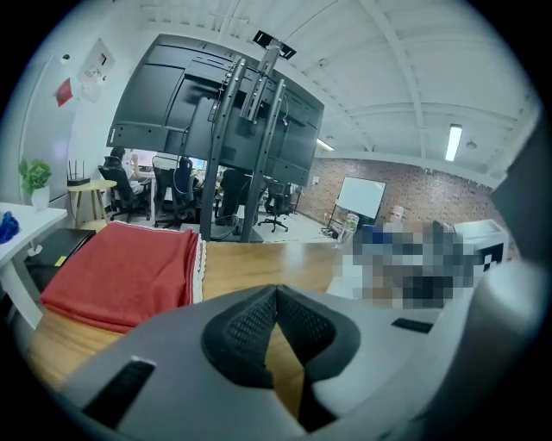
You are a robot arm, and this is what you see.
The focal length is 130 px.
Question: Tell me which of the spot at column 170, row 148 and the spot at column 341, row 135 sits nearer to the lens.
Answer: spot at column 170, row 148

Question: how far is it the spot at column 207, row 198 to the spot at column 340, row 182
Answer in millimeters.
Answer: 4882

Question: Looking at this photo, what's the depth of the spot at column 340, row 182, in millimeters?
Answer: 4414

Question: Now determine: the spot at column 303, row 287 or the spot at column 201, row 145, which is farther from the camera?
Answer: spot at column 201, row 145

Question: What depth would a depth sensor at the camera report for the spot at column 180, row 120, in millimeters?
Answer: 456

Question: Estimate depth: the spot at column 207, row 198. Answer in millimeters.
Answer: 539

